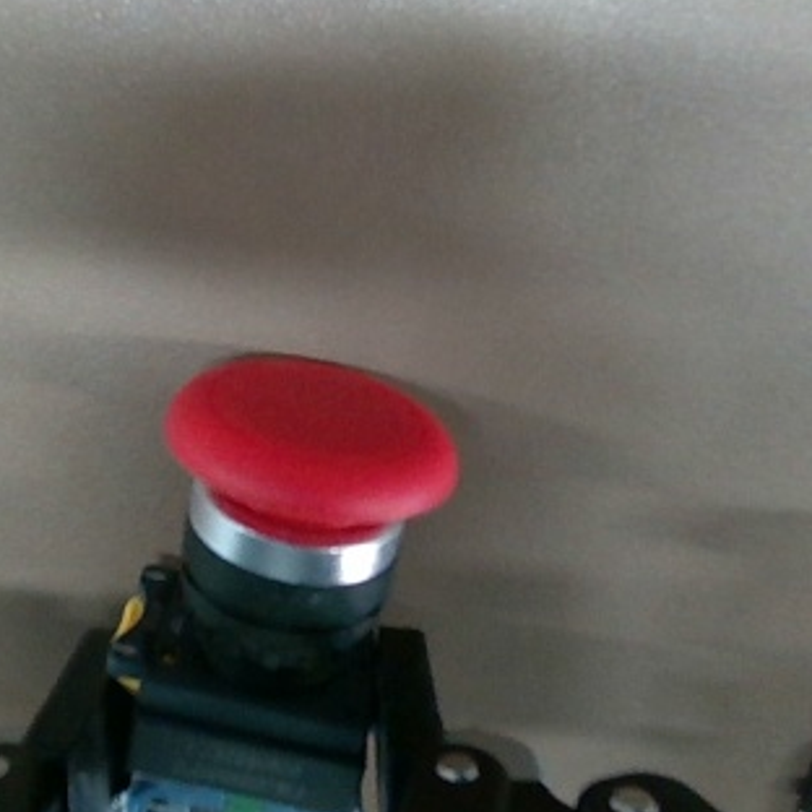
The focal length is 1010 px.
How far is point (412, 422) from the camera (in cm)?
13.5
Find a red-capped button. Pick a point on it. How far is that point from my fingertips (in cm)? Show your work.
Where the fingertips would meet: pixel (258, 690), depth ≈ 16.4 cm
Red-capped button: pixel (313, 451), depth ≈ 12.4 cm
Ahead = object depth − fingertip depth = 12.4 − 16.4 = -4.0 cm
Right of the fingertips ≈ 0.9 cm
Down from the fingertips ≈ -4.4 cm
Straight-line distance = √(ahead² + right² + down²) = √((-4.0)² + 0.9² + (-4.4)²) = 6.0 cm
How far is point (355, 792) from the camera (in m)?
0.133
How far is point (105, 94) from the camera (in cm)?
14.0
